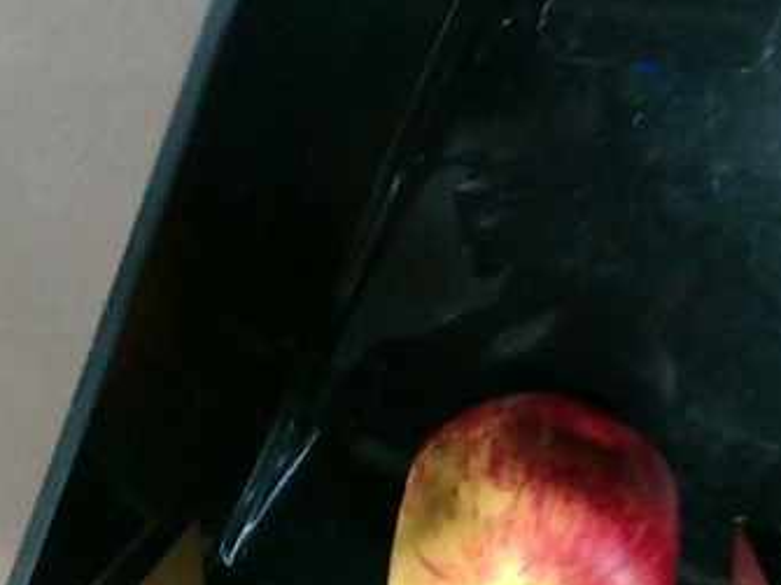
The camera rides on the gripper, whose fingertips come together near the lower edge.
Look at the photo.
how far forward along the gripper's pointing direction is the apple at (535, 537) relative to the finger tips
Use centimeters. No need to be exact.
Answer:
~2 cm
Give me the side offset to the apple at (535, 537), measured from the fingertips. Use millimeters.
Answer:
12 mm right
